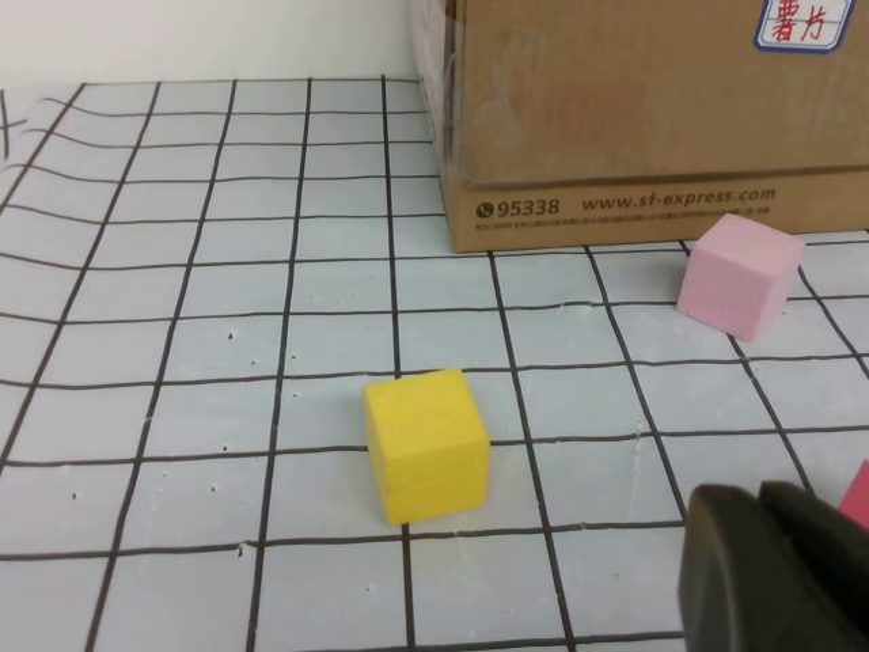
(1) Quick check: width of the pink cube seen at (737, 276), in millimetres? Just the number.
Solution: 47
(2) From the camera's point of view, is the pink cube seen at (737, 276) or the yellow cube seen at (424, 444) farther away?
Solution: pink cube
(3) Quick check: how far is the pink cube seen at (737, 276) from the yellow cube seen at (424, 444), in millimetres? Just the number.
Solution: 165
